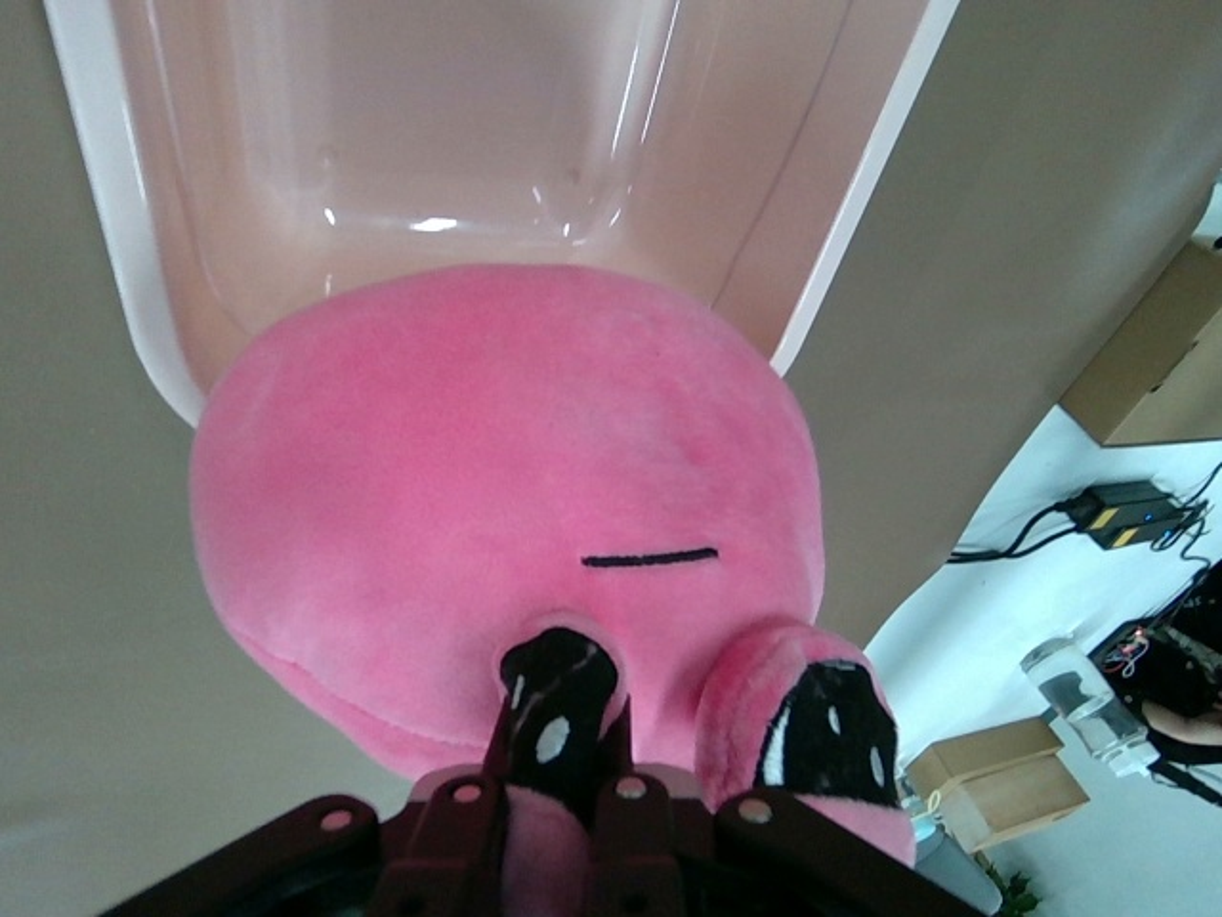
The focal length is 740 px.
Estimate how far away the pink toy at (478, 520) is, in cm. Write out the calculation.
True size ≈ 15.0 cm
Edges: (194, 497), (822, 549)
Size in pixels = √((822 − 194)² + (549 − 497)²) = 630 px
Distance = focal length × true size ÷ size in pixels = 740 × 15.0 ÷ 630 = 17.6 cm
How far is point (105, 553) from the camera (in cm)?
43.5
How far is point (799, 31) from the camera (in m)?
0.282
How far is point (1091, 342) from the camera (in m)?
0.606
